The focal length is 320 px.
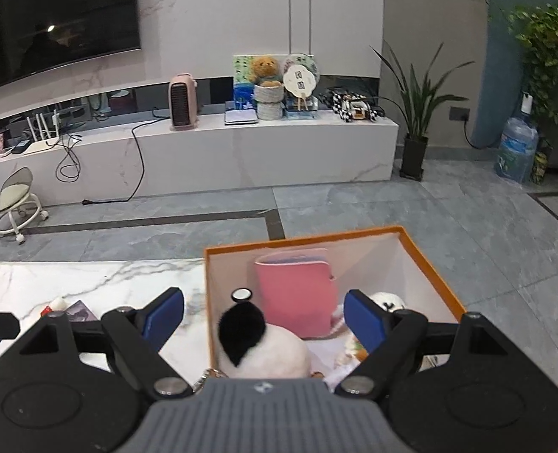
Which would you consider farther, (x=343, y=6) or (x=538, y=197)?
(x=538, y=197)

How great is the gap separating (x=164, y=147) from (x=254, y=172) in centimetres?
42.7

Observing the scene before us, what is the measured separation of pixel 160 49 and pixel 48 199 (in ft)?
3.146

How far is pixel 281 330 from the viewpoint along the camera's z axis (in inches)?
9.60

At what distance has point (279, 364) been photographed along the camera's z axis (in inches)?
8.71

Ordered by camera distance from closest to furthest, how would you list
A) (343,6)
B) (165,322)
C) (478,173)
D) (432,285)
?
(165,322) < (432,285) < (343,6) < (478,173)

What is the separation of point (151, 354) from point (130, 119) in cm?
174.4

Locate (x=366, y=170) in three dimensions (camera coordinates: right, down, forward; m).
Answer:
(0.438, -0.277, 1.530)

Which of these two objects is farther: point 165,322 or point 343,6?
point 343,6

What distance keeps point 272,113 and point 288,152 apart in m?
0.199

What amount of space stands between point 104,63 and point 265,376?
1.641 metres

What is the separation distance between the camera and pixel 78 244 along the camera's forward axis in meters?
1.123

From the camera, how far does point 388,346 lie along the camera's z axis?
0.246 feet

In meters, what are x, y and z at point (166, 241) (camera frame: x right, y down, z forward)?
(-0.426, 0.060, 1.160)

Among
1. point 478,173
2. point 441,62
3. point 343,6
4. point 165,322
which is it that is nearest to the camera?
point 165,322

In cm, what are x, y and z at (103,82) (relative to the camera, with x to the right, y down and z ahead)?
(-88.8, -73.3, 132.0)

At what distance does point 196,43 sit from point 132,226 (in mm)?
906

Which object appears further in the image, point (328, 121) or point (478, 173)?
point (478, 173)

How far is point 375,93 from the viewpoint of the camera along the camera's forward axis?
5.175ft

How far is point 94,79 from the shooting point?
4.261ft

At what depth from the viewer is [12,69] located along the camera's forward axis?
1.056 metres

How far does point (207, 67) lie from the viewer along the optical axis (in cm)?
138.5

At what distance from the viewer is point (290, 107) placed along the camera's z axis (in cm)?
143.6
